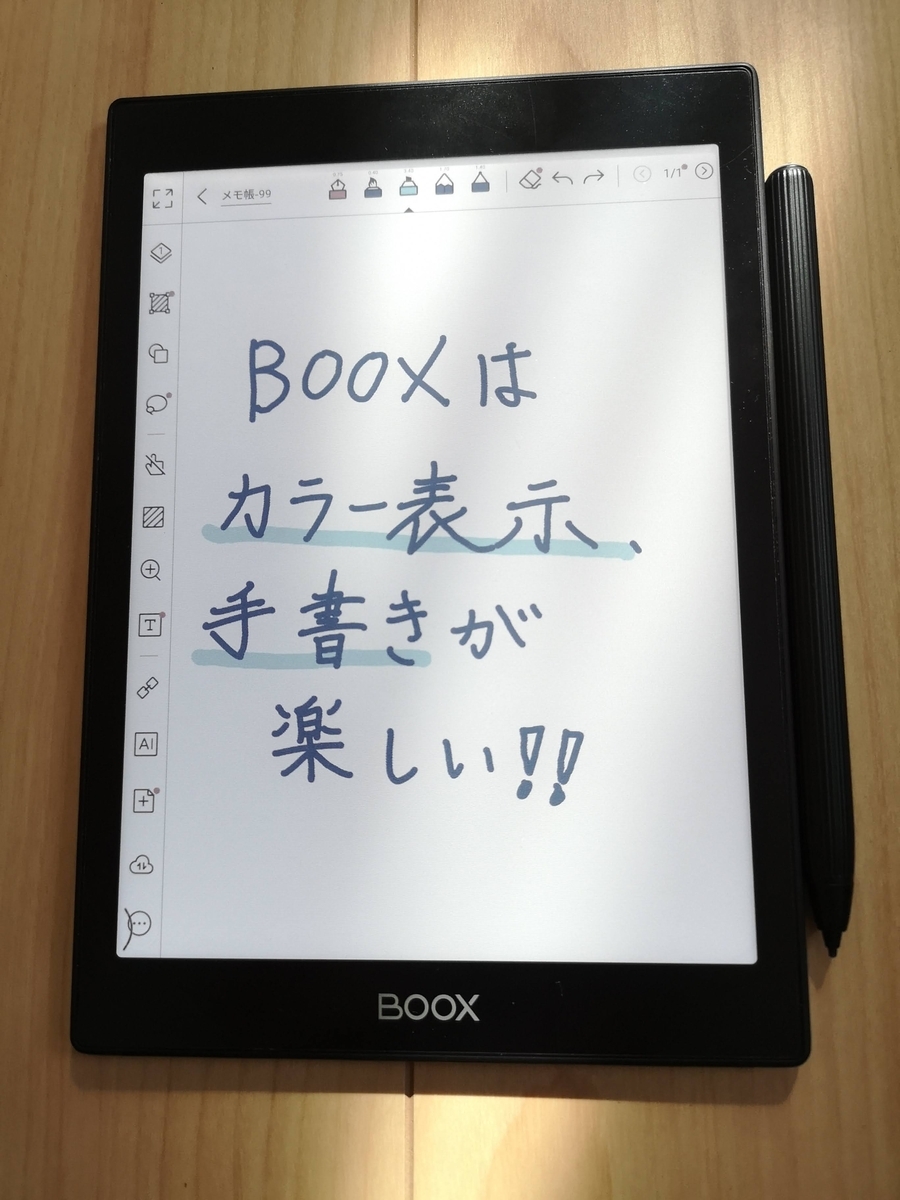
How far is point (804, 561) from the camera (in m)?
0.174
